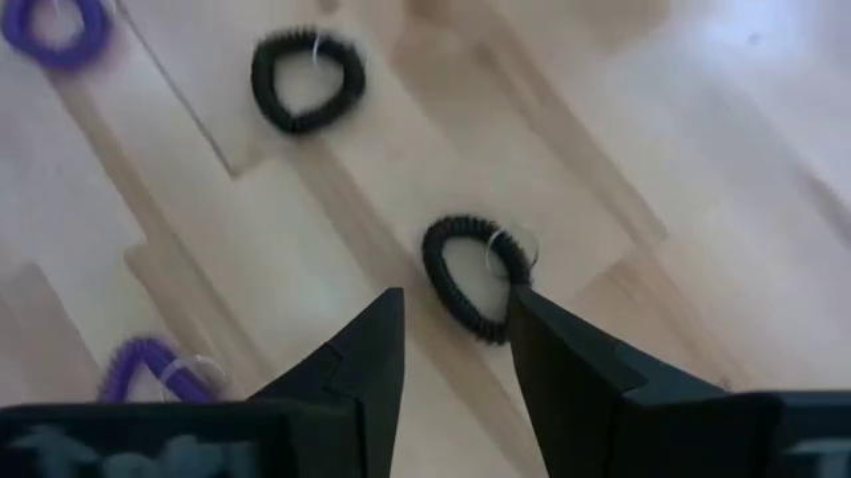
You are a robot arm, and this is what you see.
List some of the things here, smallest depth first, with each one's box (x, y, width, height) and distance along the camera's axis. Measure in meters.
1. purple coil wristband: [97, 337, 118, 67], 0.177 m
2. black coil wristband: [422, 215, 109, 129], 0.188 m
3. black coil wristband: [251, 29, 115, 106], 0.196 m

